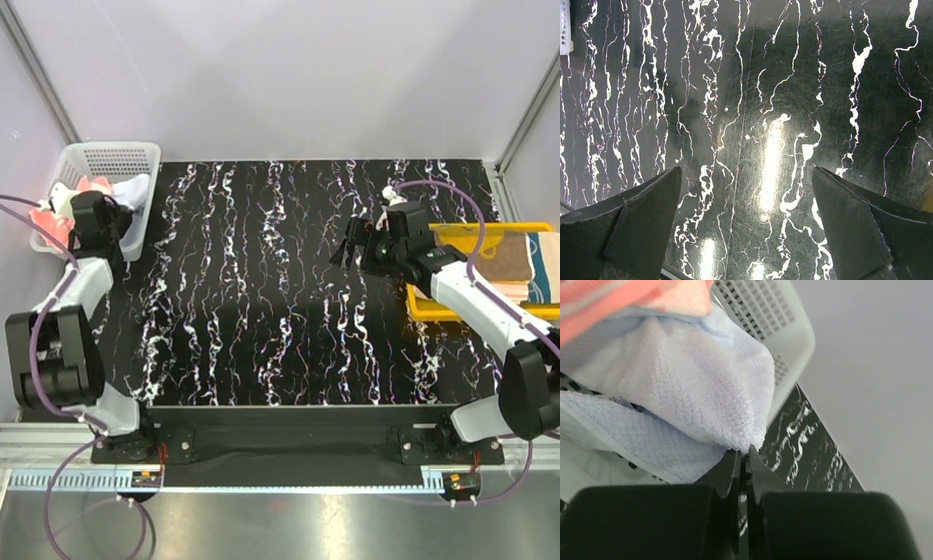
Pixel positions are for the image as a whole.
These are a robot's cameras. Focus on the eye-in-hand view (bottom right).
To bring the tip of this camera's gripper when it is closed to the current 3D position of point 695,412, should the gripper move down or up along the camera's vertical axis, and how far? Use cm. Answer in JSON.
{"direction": "up", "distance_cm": 2.5}

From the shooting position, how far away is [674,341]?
16.6 centimetres

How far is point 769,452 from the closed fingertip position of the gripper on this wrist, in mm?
255

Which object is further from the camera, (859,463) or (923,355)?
(859,463)

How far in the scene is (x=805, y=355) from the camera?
1.081 ft

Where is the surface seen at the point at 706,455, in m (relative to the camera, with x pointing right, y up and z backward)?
(-0.028, -0.023, -0.158)

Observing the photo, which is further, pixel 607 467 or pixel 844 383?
pixel 844 383

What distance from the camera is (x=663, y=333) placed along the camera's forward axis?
168 mm

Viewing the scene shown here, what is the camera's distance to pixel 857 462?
22.30 inches

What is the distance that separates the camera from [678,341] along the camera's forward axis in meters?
0.17

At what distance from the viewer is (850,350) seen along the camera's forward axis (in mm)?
380

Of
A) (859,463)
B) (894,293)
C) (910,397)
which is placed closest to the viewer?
(894,293)

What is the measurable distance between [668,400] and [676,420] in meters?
0.01

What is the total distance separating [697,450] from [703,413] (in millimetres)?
32

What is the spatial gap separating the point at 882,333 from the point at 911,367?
72mm

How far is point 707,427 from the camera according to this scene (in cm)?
13.7

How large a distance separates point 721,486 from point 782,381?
22.8cm

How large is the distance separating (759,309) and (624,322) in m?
0.23

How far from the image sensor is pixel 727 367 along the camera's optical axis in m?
0.16

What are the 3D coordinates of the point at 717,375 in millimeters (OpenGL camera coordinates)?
(-20, 31, -153)

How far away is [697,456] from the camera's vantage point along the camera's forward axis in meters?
0.16

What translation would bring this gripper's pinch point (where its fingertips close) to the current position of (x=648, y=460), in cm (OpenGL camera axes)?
(-7.0, -0.9, -1.5)

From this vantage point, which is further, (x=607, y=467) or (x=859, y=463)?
(x=859, y=463)

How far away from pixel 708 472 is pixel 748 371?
9.8cm

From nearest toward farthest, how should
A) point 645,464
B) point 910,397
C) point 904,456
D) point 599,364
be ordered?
point 645,464
point 599,364
point 910,397
point 904,456

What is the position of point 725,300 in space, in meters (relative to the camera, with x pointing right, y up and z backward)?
(-0.035, 0.195, -0.362)

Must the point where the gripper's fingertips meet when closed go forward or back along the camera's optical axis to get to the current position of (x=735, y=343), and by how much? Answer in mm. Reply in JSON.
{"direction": "forward", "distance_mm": 34}
